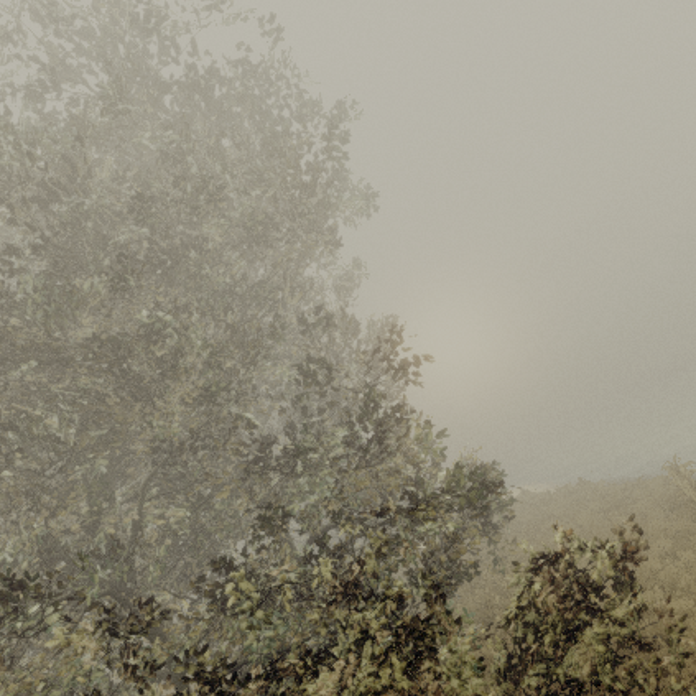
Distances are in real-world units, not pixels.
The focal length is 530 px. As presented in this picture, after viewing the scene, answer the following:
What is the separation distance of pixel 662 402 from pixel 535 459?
13.2 metres

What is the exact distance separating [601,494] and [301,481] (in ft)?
55.3

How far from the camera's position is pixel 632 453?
96.6 feet

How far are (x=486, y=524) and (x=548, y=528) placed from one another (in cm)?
814

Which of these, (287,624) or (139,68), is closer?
(287,624)

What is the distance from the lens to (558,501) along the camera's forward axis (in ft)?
73.9

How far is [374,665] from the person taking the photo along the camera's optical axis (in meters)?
4.88

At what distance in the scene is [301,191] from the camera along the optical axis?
10.8m

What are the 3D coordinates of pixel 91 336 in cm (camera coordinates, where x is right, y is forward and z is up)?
(-393, 871, 10)

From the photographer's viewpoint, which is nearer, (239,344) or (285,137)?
(239,344)

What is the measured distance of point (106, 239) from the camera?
9099 mm

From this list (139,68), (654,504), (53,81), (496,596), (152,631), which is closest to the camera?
(152,631)

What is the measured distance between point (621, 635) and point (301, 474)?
6138 mm

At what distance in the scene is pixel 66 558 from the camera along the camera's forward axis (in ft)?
29.4

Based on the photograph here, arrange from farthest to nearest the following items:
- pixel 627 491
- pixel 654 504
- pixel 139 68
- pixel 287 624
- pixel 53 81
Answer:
pixel 627 491 → pixel 654 504 → pixel 139 68 → pixel 53 81 → pixel 287 624

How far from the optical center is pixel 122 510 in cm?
1100

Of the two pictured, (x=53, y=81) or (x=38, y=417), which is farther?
(x=53, y=81)

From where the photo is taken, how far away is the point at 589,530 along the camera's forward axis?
54.9 ft
